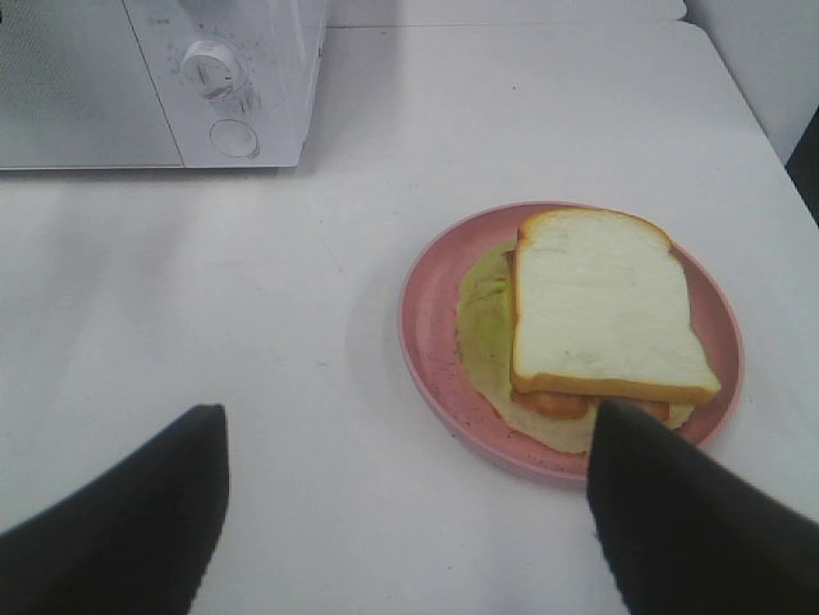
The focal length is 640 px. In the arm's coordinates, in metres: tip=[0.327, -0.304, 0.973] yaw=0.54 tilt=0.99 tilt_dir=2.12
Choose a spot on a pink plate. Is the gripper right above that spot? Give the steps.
Pink plate: at (429, 322)
Where the gripper would land: below the image
Gap right in the image ≈ 0.017 m
Gap up in the image ≈ 0.184 m
Image right, in the arm's axes = (cos(yaw), sin(yaw)) = (cos(0.54), sin(0.54)) = (0.858, 0.514)
Image up, in the arm's axes = (-sin(yaw), cos(yaw)) = (-0.514, 0.858)
Move = gap right * image right + gap up * image up = 0.017 * (0.858, 0.514) + 0.184 * (-0.514, 0.858) = (-0.080, 0.167) m
New position = tip + move = (0.327, -0.304) + (-0.080, 0.167) = (0.247, -0.137) m
Length of the move = sqrt((-0.080)^2 + 0.167^2) = 0.185 m
Lined up (within 0.02 m)? 0.185 >= 0.02, so no
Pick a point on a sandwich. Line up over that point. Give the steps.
Sandwich: at (602, 309)
Where the gripper would land: below the image
Gap right in the image ≈ 0.117 m
Gap up in the image ≈ 0.163 m
Image right, in the arm's axes = (cos(yaw), sin(yaw)) = (cos(0.54), sin(0.54)) = (0.858, 0.514)
Image up, in the arm's axes = (-sin(yaw), cos(yaw)) = (-0.514, 0.858)
Move = gap right * image right + gap up * image up = 0.117 * (0.858, 0.514) + 0.163 * (-0.514, 0.858) = (0.017, 0.200) m
New position = tip + move = (0.327, -0.304) + (0.017, 0.200) = (0.344, -0.104) m
Length of the move = sqrt(0.017^2 + 0.200^2) = 0.201 m
Lined up before moving (within 0.02 m)? 0.201 >= 0.02, so no
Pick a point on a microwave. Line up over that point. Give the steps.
Microwave: at (257, 77)
Where the gripper would land: below the image
Gap right in the image ≈ -0.103 m
Gap up in the image ≈ 0.339 m
Image right, in the arm's axes = (cos(yaw), sin(yaw)) = (cos(0.54), sin(0.54)) = (0.858, 0.514)
Image up, in the arm's axes = (-sin(yaw), cos(yaw)) = (-0.514, 0.858)
Move = gap right * image right + gap up * image up = -0.103 * (0.858, 0.514) + 0.339 * (-0.514, 0.858) = (-0.263, 0.238) m
New position = tip + move = (0.327, -0.304) + (-0.263, 0.238) = (0.064, -0.066) m
Length of the move = sqrt((-0.263)^2 + 0.238^2) = 0.355 m
Lined up before moving (within 0.02 m)? 0.355 >= 0.02, so no
